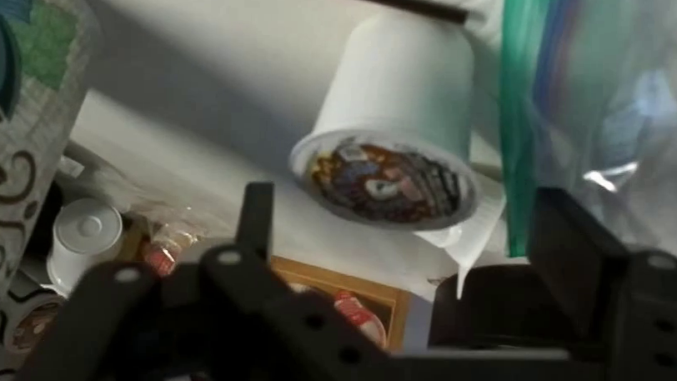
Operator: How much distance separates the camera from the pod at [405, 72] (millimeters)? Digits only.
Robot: 153
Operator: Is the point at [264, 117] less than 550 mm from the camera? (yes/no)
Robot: Yes.
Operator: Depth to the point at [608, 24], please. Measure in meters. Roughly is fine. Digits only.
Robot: 0.15
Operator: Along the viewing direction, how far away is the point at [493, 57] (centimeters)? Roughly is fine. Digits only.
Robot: 18
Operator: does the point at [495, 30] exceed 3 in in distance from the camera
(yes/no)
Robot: Yes.
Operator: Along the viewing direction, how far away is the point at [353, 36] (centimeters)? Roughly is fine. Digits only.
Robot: 17
